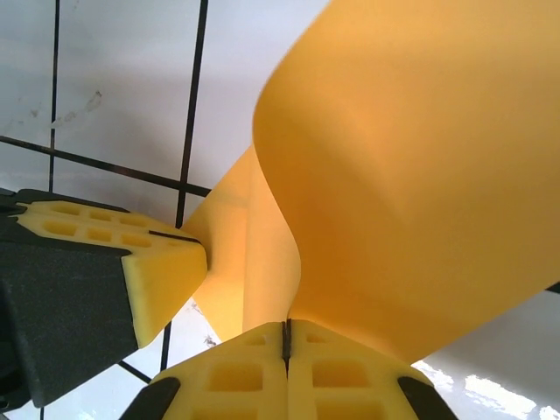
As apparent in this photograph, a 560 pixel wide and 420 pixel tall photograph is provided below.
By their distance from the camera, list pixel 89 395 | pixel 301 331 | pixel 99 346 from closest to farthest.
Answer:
pixel 301 331 → pixel 99 346 → pixel 89 395

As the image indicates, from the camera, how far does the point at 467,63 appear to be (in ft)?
0.306

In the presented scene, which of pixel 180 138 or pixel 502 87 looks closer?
pixel 502 87

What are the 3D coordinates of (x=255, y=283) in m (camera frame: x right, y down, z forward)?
(-0.009, 0.026, 0.129)

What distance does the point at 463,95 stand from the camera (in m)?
0.095

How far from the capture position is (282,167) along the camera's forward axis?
0.125m

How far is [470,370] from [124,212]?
13.8 centimetres

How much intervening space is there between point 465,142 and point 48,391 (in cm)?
14.7

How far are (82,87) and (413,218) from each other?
171 mm

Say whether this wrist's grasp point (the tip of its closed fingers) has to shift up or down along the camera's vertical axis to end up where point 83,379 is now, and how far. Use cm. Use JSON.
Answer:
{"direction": "down", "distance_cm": 2.0}

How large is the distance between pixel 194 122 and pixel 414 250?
0.321 feet

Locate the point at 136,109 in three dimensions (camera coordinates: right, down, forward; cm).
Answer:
(-6.6, -4.8, 15.8)

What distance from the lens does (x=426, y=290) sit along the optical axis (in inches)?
4.14

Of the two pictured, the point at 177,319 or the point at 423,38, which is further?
the point at 177,319

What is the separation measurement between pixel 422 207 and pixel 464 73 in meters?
0.039

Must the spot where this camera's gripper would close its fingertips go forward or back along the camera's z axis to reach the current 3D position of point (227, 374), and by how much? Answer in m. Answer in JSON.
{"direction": "back", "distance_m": 0.022}

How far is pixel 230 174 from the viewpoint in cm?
13.6

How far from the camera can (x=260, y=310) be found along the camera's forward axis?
12.4 cm

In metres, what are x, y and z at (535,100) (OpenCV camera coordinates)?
(0.065, -0.029, 0.088)

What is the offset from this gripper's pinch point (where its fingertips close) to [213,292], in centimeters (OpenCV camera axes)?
(-3.0, -0.1, 5.2)

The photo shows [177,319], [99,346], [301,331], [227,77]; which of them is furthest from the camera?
[177,319]

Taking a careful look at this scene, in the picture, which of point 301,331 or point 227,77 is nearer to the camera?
point 301,331

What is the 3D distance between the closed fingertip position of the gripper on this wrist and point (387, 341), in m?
0.039

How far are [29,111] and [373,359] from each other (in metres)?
0.229

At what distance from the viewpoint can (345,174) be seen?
114mm

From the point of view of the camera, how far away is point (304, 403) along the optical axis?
56 millimetres

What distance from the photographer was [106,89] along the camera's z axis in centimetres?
16.7
